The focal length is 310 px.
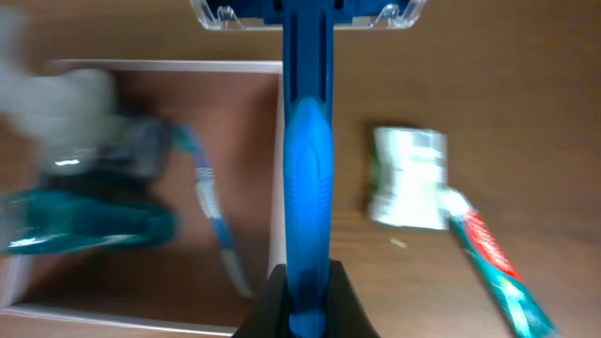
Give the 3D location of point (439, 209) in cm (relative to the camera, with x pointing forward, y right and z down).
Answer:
(25.8, 12.0, 3.6)

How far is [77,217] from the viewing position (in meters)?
0.18

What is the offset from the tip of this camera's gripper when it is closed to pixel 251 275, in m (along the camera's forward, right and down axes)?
(0.194, -0.044, 0.067)

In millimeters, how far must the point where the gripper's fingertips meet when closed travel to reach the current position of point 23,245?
164

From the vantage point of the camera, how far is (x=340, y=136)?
0.31 metres

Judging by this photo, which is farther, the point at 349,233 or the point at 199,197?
the point at 199,197

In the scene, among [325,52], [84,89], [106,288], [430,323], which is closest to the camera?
[325,52]

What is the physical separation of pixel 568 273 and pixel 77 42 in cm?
56.4

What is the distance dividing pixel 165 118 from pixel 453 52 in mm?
311

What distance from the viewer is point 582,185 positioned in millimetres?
277

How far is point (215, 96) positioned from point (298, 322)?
0.26m

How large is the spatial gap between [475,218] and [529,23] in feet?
0.71

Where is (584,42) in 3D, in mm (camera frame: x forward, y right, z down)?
(305, 289, -126)

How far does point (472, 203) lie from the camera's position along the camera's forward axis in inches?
11.12

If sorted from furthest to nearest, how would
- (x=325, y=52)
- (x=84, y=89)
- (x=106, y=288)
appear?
(x=106, y=288), (x=84, y=89), (x=325, y=52)

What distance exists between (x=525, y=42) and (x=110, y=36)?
18.11 inches

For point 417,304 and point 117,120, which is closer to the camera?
point 117,120

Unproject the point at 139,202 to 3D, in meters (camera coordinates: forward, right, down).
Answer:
(0.313, -0.163, 0.035)

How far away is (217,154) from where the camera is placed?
0.32 metres

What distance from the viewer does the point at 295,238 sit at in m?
0.07

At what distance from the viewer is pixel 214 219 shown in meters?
0.30

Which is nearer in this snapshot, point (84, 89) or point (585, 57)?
point (84, 89)

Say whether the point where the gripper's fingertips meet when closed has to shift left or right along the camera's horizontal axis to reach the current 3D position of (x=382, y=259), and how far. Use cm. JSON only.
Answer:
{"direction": "right", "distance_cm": 7.8}

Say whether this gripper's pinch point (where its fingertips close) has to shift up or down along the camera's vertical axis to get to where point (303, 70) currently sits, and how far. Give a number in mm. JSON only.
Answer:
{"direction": "up", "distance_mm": 54}

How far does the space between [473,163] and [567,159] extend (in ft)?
0.28

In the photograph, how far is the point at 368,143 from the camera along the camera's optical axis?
0.996 feet

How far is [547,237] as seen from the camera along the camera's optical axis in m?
0.27
